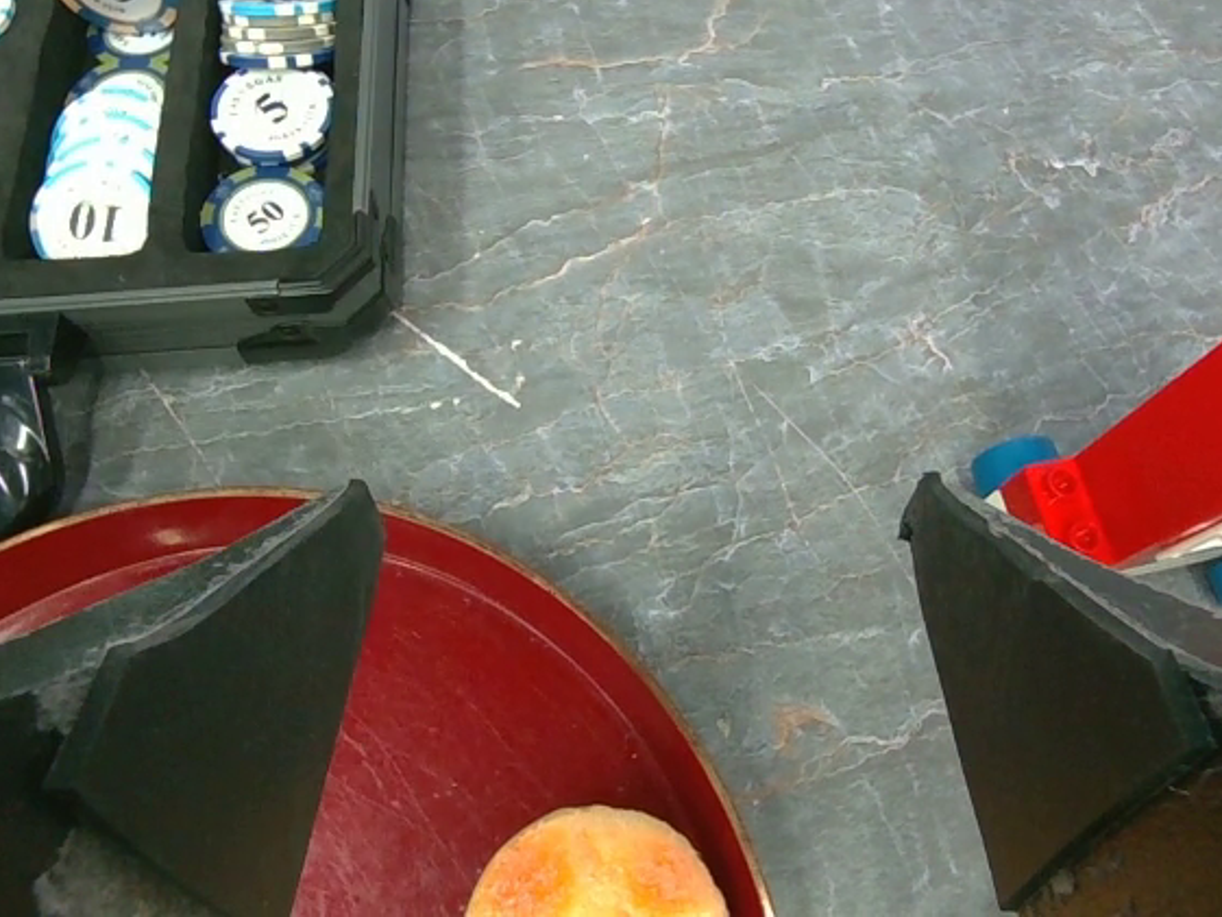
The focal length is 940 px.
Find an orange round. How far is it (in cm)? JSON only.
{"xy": [597, 861], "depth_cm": 22.8}
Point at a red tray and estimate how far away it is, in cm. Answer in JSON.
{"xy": [506, 722], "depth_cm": 27.0}
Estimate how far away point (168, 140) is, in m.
0.297
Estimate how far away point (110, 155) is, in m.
0.298
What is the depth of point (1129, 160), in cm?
37.4
